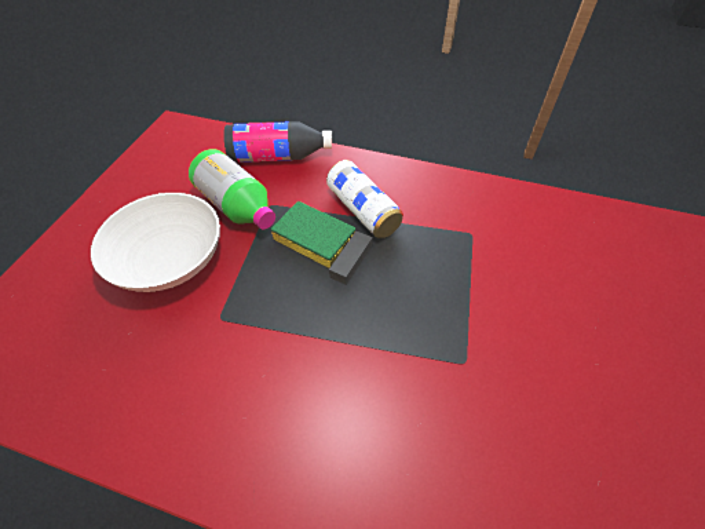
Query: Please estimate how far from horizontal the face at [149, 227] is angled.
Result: 37°.
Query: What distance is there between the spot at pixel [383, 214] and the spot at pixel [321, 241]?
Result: 9.5cm.
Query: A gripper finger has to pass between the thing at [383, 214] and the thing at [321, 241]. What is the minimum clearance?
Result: 1.6cm.
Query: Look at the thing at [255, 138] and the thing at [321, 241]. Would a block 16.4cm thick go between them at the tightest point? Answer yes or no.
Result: No.
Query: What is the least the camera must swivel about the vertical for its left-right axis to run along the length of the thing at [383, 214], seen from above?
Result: 56°.
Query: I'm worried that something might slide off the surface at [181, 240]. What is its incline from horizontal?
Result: 2°.
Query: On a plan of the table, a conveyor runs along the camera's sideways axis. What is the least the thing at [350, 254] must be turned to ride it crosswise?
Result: 29°.
